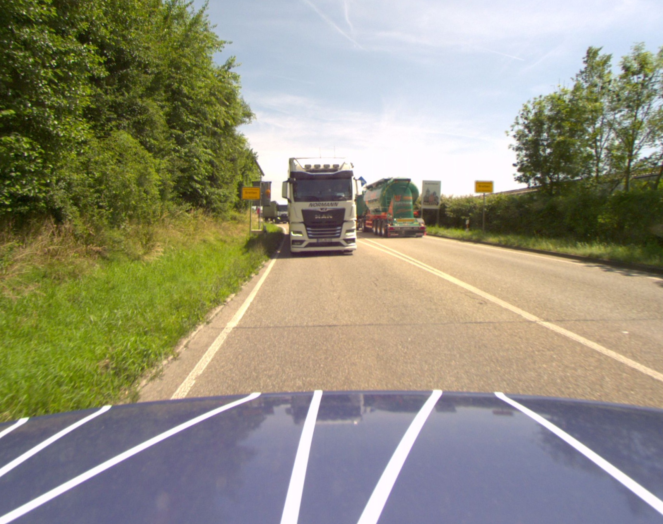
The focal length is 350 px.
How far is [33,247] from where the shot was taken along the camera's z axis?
21.3 feet

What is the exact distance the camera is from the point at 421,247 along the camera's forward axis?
17.4m

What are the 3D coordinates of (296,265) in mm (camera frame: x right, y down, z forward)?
(-1174, 66, 11644)

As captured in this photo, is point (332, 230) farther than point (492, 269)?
Yes

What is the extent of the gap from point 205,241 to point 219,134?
5.91 metres

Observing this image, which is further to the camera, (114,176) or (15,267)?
(114,176)

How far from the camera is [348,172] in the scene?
1444 centimetres

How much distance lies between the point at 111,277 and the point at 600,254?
13.9 meters

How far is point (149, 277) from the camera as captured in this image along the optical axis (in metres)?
8.28

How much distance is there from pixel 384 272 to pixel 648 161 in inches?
492

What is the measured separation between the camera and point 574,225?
1552 centimetres

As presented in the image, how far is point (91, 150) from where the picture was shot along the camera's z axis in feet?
25.9

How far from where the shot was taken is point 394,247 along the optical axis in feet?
57.9

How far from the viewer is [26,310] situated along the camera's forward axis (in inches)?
200

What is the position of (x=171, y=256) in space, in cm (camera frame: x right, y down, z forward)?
(-487, -18, 1057)

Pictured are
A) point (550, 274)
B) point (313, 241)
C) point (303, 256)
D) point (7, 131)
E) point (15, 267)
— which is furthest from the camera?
point (303, 256)

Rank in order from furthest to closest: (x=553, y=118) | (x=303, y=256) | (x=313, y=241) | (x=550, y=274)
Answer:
(x=553, y=118) → (x=303, y=256) → (x=313, y=241) → (x=550, y=274)

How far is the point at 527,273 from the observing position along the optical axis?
9.59m

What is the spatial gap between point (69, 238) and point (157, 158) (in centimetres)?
567

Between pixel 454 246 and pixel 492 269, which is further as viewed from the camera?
pixel 454 246

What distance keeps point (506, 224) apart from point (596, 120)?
24.8ft

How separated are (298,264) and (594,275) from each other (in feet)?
26.7

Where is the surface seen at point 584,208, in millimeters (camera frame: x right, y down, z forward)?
(10671, -2316, 15206)
